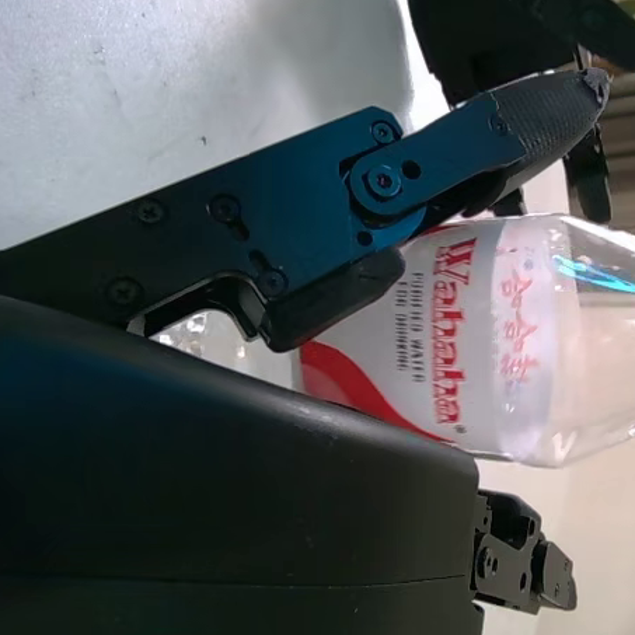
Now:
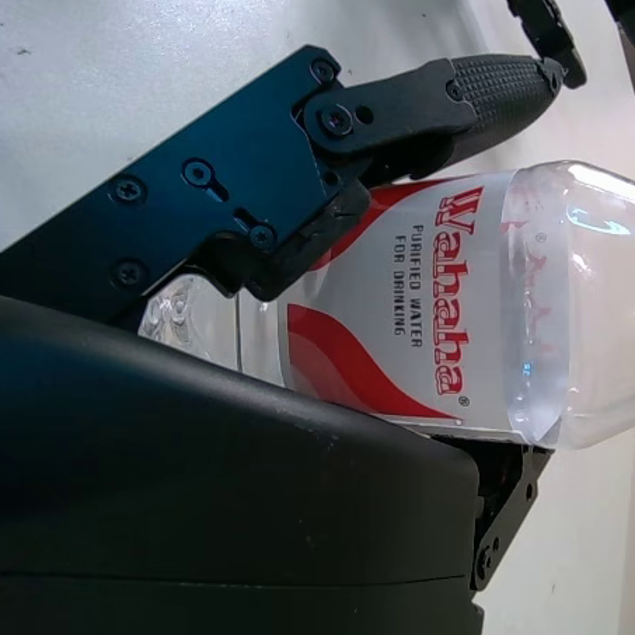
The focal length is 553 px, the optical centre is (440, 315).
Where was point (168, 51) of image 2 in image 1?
out of view
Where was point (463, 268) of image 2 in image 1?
moved
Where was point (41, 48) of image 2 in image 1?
out of view
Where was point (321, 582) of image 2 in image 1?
on the gripper
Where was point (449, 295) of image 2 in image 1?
moved
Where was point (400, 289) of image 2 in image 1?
moved
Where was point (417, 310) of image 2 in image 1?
moved
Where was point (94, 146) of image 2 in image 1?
out of view
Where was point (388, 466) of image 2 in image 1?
on the gripper
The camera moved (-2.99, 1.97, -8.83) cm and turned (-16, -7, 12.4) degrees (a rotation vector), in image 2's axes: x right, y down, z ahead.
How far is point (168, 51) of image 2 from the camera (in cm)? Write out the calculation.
In image 1: out of view, so can't triangulate
Depth ≈ 18.1 cm
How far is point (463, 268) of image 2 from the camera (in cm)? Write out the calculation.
In image 1: it moved, so can't triangulate
Depth ≈ 9.2 cm
